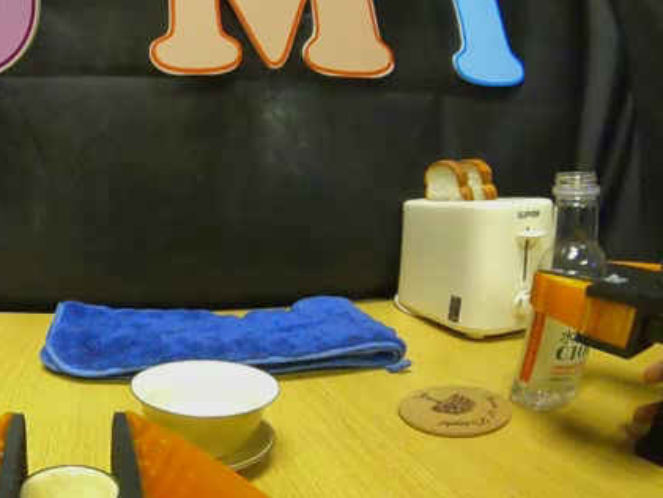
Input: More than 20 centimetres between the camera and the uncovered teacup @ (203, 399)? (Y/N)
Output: Y.
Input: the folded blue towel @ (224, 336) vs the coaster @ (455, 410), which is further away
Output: The folded blue towel.
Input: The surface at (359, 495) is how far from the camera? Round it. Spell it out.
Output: Twenty-seven centimetres.
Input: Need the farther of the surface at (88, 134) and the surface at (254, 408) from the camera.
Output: The surface at (88, 134).
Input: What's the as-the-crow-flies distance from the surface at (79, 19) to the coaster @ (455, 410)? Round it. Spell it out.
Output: Sixty-two centimetres.
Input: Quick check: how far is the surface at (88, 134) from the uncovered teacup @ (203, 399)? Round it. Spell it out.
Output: Forty-three centimetres.
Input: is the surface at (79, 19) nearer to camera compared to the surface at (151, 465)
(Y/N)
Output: N.
